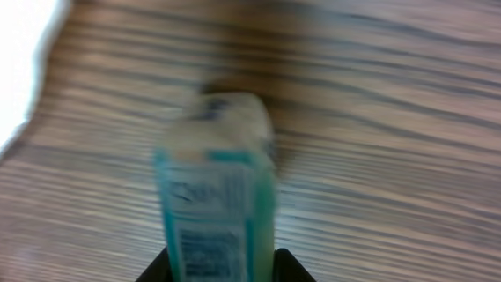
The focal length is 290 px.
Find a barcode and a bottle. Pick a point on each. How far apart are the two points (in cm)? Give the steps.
Barcode: at (212, 249), depth ≈ 6.7 cm
Bottle: at (214, 166), depth ≈ 6.1 cm
Gap across the image ≈ 2.0 cm
Depth gap = 6.7 - 6.1 = 0.6 cm
Straight-line distance = sqrt(gap across the image^2 + depth gap^2) = sqrt(2.0^2 + 0.6^2) = 2.1 cm
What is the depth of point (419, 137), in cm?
10.3
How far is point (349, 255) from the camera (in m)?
0.13
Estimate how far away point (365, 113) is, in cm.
10.1
